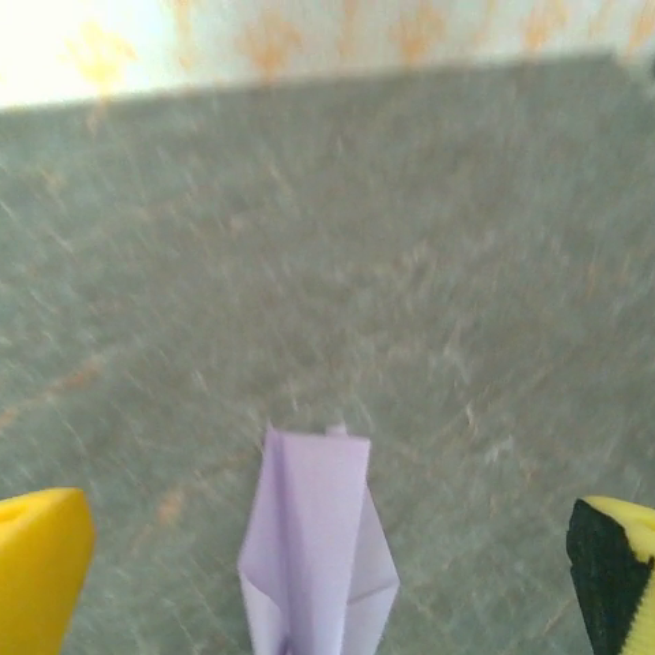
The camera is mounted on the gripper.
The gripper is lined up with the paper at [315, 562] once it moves 4 mm left and 151 mm down.
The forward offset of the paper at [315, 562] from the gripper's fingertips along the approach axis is 121 mm.
